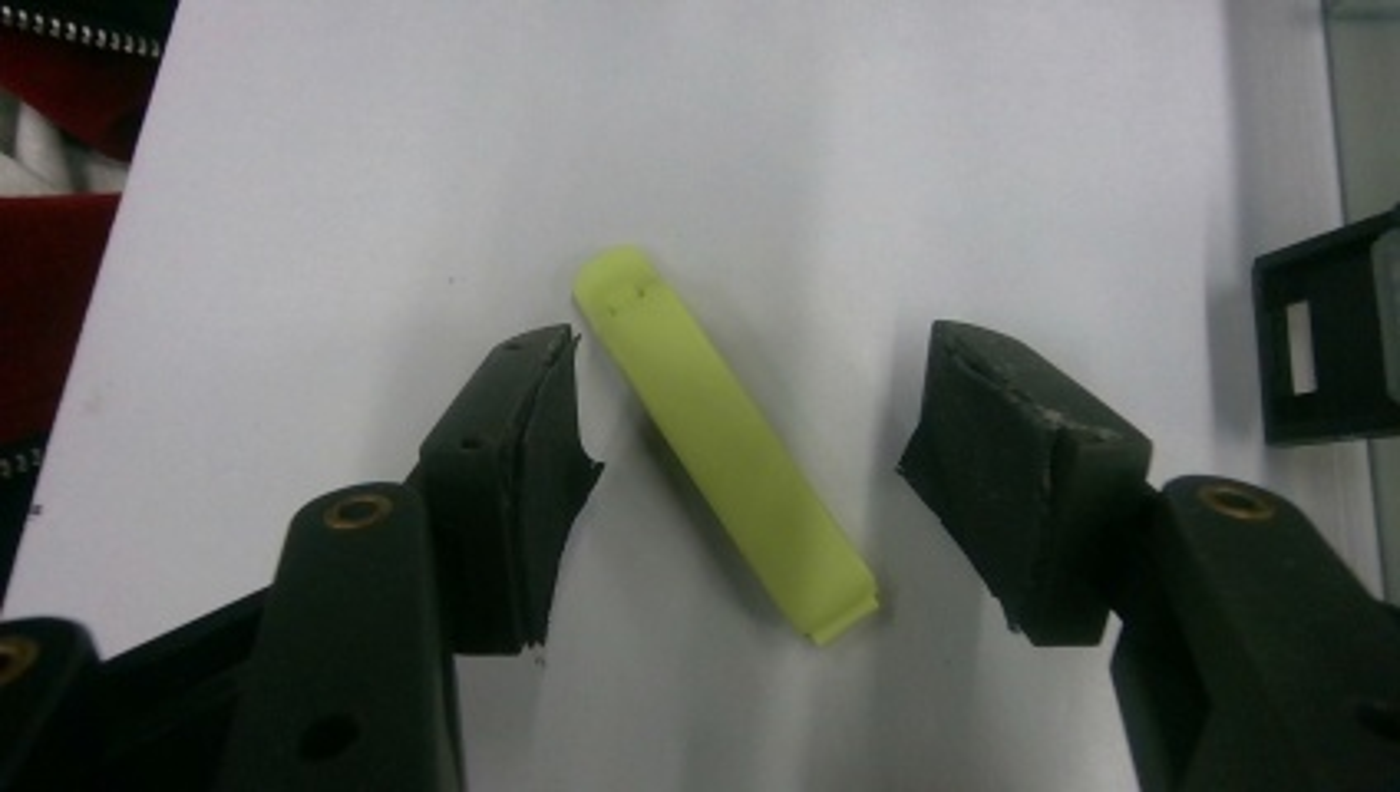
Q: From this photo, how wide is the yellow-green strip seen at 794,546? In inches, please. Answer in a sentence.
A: Edge to edge, the yellow-green strip seen at 794,546 spans 0.5 inches.
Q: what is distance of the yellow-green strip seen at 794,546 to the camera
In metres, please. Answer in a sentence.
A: The depth of the yellow-green strip seen at 794,546 is 0.094 metres.
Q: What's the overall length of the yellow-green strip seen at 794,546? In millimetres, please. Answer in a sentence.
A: Taking its longest dimension, the yellow-green strip seen at 794,546 measures about 65 millimetres.
